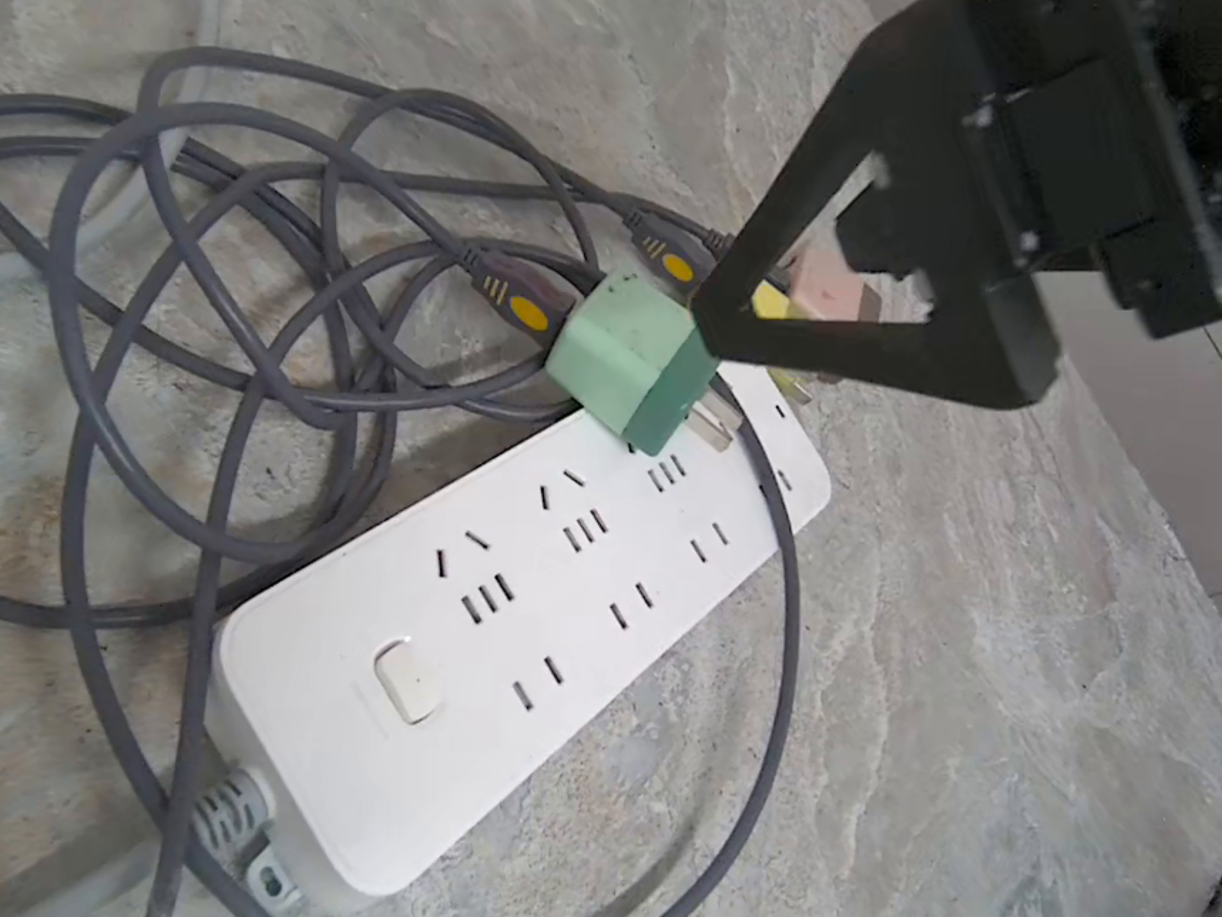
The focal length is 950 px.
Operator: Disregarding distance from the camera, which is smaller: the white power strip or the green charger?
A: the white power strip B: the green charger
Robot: B
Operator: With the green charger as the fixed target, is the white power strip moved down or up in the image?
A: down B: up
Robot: B
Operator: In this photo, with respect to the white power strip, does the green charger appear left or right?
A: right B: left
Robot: A
